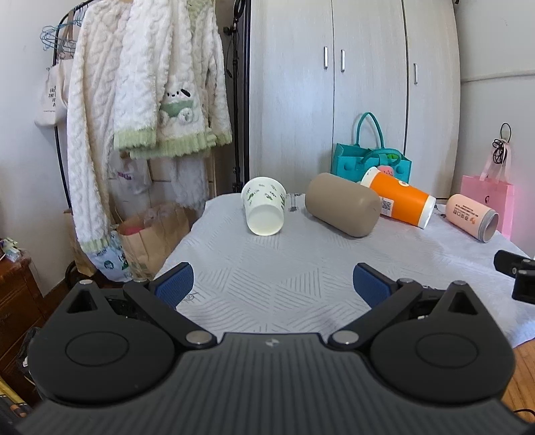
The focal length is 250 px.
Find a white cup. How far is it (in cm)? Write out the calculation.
Position in the image: (263, 208)
Opposite edges: (242, 204), (285, 209)
Size in pixels = sqrt((285 - 242)**2 + (209 - 204)**2) = 43 px
True size ~ 6.4 cm
Depth = focal length * true size / size in pixels = 250 * 6.4 / 43 = 37.2 cm
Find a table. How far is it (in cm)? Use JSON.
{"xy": [301, 267], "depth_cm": 28.6}
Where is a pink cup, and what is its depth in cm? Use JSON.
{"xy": [471, 218], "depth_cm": 34.1}
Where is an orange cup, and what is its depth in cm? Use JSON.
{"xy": [397, 200], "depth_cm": 39.1}
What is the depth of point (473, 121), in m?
0.866
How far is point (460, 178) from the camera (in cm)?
100.8
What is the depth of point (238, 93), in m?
1.141
